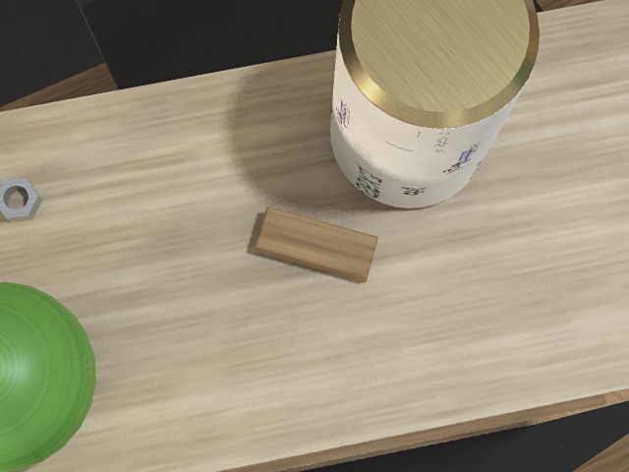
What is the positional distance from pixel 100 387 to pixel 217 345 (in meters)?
0.050

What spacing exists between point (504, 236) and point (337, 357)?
0.086 meters

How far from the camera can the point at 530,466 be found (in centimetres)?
110.7

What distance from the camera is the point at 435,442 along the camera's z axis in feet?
3.588

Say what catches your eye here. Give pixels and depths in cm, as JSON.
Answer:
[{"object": "block", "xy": [316, 244], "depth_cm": 48.0}, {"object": "can", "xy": [426, 91], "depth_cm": 37.9}]

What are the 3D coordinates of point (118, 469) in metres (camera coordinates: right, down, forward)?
(-0.078, 0.093, 0.474)

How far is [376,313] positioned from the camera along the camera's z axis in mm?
488

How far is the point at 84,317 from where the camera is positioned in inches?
19.13

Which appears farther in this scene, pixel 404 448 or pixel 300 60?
pixel 404 448

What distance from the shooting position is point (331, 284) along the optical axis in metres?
0.490

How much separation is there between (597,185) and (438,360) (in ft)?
0.331

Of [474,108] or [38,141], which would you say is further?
[38,141]

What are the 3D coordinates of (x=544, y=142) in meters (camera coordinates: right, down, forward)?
(0.098, -0.040, 0.503)

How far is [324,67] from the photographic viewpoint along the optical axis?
1.670 feet

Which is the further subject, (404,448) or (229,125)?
(404,448)

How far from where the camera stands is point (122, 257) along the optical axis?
1.612ft

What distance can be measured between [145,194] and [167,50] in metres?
0.373

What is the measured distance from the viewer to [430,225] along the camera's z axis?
1.625 ft
